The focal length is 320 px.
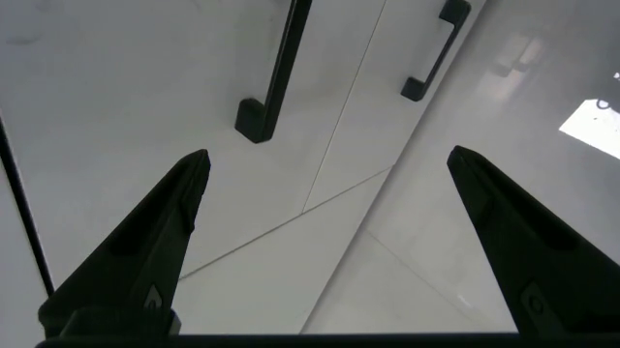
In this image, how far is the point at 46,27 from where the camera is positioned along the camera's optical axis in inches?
4.17

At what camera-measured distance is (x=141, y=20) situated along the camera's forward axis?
0.122 metres

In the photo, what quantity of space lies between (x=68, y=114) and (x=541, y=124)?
539 millimetres

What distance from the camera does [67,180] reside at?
14.2 cm

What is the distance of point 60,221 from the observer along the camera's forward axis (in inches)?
6.00

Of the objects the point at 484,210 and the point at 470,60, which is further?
the point at 470,60

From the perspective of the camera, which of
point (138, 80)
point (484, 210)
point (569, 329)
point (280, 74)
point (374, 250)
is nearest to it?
point (569, 329)

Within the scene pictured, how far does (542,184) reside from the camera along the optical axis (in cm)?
46.8

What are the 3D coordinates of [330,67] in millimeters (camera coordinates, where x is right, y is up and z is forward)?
(15, 81, 227)

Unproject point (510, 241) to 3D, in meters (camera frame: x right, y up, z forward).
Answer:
(0.059, -0.018, 0.093)

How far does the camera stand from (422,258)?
64.4cm

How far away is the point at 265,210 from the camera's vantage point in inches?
10.96

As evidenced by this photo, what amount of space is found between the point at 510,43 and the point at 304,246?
1.331ft

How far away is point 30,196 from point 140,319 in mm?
113

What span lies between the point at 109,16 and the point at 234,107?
0.073 metres

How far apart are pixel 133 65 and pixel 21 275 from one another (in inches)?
4.77

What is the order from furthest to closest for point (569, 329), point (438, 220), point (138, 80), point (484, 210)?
point (438, 220)
point (138, 80)
point (484, 210)
point (569, 329)

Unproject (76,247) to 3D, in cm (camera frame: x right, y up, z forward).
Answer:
(-12.5, -3.6, 16.8)

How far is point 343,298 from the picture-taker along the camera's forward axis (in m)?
0.839

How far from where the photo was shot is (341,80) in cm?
24.7

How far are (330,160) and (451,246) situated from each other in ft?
1.309

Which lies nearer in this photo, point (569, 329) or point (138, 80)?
point (569, 329)

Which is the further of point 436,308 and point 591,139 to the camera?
point 436,308
